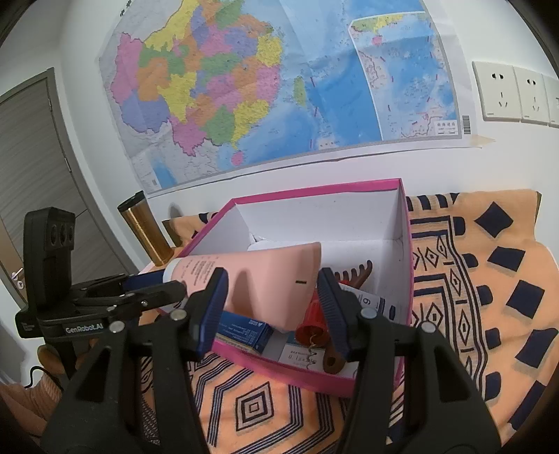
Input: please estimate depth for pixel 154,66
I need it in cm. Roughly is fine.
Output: 37cm
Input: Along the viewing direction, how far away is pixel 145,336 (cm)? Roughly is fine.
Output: 6cm
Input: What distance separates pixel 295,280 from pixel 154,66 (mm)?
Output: 563mm
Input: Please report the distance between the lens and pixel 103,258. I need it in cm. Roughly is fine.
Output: 110cm
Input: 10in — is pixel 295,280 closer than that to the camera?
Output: Yes
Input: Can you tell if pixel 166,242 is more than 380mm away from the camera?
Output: Yes
